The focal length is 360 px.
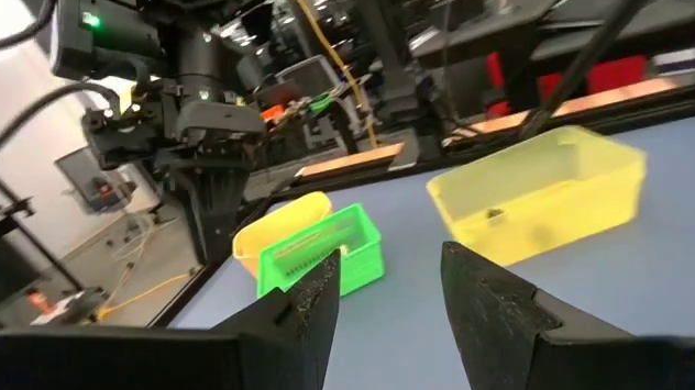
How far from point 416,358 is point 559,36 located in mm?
778

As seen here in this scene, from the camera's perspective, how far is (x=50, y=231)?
3395 millimetres

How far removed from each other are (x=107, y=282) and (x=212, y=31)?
3491 mm

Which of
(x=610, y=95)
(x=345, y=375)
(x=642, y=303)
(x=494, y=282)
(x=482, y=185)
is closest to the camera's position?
(x=494, y=282)

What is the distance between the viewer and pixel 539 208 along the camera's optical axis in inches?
12.85

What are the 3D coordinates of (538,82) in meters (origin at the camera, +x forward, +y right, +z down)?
(0.803, 0.434, -0.255)

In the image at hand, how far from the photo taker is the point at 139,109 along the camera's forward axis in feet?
0.86

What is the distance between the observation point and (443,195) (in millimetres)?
443

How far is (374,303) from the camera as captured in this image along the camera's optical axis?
0.39 meters

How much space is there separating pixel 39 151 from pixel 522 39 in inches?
165.38

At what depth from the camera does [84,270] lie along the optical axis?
11.351 ft

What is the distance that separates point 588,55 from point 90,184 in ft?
13.21

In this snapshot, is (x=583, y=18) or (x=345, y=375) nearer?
(x=345, y=375)

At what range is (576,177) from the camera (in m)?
0.42

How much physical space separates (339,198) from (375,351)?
360 mm

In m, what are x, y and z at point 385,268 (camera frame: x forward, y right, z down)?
(0.431, 0.046, 0.089)

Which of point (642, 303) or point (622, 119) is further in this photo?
point (622, 119)

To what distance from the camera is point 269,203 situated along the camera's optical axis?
30.13 inches

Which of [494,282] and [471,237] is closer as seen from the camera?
[494,282]

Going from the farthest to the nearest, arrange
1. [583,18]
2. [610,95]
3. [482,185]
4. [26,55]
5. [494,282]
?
[26,55]
[583,18]
[610,95]
[482,185]
[494,282]

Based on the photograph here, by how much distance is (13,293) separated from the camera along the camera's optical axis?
9.666 ft

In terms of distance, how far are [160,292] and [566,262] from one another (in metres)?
2.71

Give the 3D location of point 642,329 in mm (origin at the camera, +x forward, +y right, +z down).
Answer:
(252, 213, 97)
